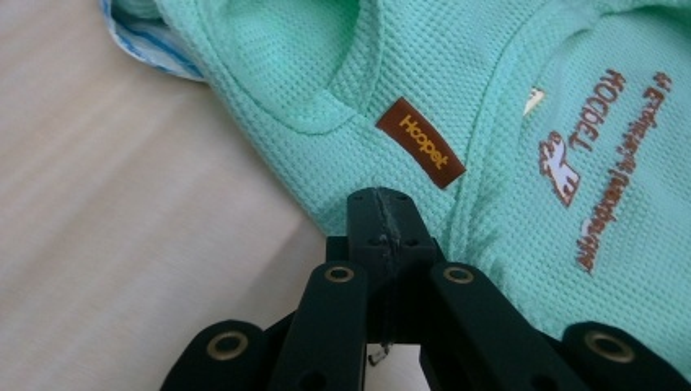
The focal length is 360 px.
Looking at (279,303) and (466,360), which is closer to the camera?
(466,360)

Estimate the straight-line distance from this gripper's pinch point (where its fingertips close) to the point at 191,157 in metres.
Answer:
0.064

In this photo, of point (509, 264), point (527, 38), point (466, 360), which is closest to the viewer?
point (466, 360)

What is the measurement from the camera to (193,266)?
0.350 feet

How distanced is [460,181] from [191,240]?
0.271 feet

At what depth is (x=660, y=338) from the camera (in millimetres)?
96

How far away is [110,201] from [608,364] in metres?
0.129

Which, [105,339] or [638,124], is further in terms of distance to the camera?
[638,124]

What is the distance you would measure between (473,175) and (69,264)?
12.1 centimetres

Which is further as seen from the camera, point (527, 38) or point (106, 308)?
point (527, 38)

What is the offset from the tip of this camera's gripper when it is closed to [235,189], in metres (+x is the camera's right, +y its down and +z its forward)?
(-0.045, -0.009, 0.001)

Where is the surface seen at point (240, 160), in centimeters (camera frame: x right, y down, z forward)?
(-3.5, -1.2, 11.8)

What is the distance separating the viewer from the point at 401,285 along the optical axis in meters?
0.076

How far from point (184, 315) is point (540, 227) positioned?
0.106m

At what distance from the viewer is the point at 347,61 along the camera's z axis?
101 millimetres

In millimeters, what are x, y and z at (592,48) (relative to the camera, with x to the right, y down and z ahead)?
(99, -59, 140)

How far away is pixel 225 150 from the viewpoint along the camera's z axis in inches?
4.67

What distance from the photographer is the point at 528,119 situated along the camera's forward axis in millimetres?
114

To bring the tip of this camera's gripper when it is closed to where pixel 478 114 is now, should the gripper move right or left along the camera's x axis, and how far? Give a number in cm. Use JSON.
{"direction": "right", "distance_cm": 3.1}

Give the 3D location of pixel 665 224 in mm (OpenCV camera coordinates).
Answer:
(107, 9, 117)

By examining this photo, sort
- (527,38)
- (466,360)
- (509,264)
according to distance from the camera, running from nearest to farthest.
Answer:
1. (466,360)
2. (509,264)
3. (527,38)

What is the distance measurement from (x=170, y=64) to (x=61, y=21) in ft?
0.148

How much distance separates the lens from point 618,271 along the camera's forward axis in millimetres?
100

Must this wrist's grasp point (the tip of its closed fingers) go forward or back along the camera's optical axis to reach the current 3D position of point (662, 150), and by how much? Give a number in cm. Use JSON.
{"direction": "forward", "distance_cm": 1.9}

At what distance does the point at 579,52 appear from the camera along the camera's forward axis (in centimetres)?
13.7

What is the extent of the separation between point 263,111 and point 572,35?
4.98 inches

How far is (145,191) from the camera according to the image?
112 mm
